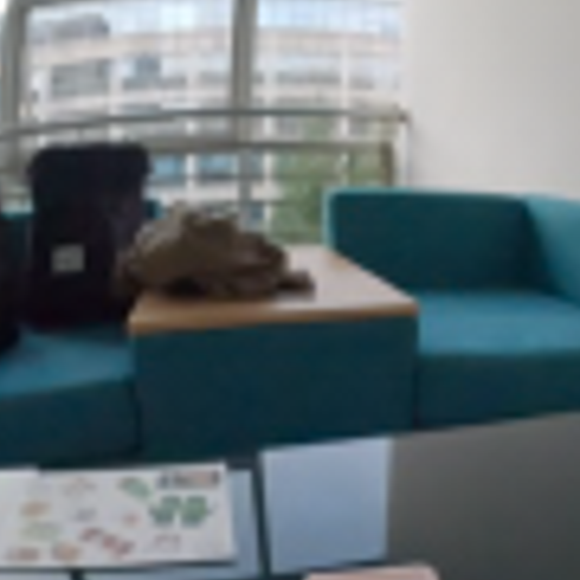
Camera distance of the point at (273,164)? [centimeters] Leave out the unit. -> 295.0
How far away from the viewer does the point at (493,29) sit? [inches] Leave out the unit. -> 74.3
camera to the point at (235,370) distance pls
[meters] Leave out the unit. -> 0.864
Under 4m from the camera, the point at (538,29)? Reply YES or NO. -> YES
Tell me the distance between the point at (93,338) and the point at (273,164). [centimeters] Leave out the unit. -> 201.7
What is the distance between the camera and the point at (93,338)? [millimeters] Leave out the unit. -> 1107
